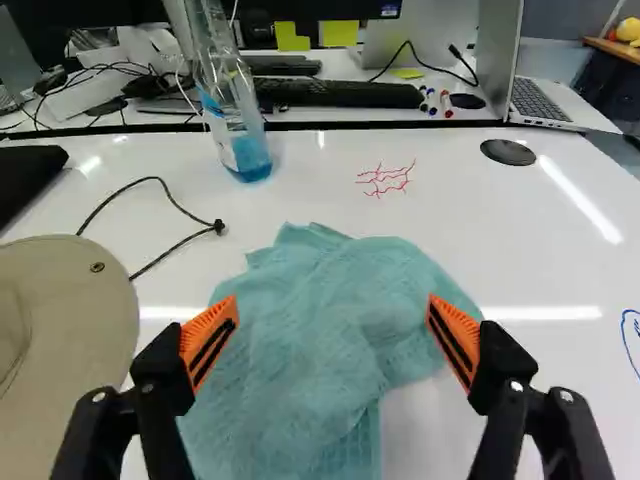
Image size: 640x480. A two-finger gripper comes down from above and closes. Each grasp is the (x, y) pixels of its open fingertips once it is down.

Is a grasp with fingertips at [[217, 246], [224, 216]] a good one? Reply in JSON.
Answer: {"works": true}

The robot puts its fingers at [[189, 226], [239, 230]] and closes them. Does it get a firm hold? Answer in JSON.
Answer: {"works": true}

